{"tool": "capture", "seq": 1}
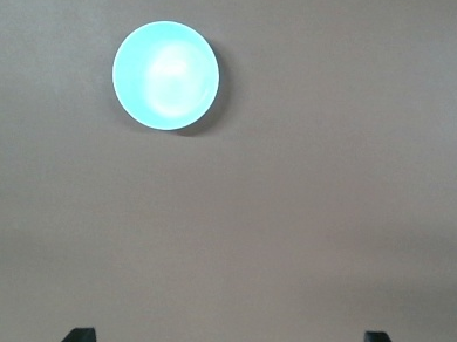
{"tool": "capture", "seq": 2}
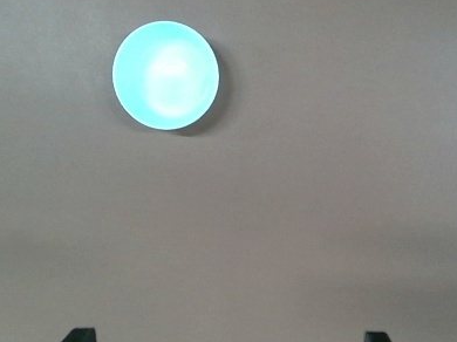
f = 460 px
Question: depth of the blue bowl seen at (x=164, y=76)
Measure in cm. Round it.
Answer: 55 cm

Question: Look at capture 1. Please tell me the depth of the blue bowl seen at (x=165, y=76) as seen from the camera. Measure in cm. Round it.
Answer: 55 cm

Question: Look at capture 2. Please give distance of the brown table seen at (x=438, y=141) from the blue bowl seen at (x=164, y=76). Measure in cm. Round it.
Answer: 34 cm

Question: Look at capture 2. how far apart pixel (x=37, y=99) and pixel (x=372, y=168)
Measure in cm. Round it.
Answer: 42 cm

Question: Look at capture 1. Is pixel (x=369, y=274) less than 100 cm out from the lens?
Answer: Yes

